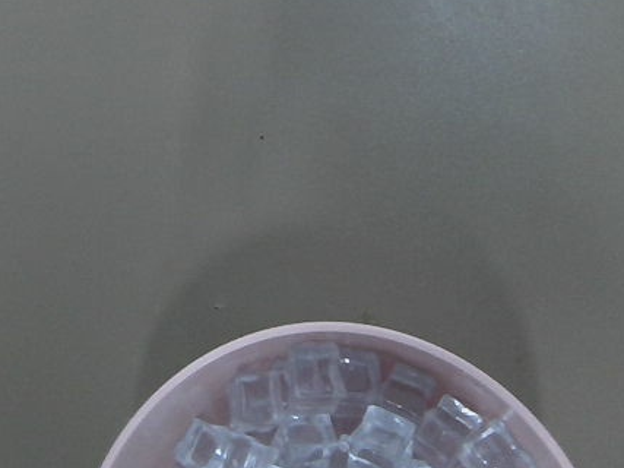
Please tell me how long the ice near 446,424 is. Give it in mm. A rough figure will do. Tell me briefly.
29 mm.
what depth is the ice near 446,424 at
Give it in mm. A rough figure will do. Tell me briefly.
287 mm from the camera.
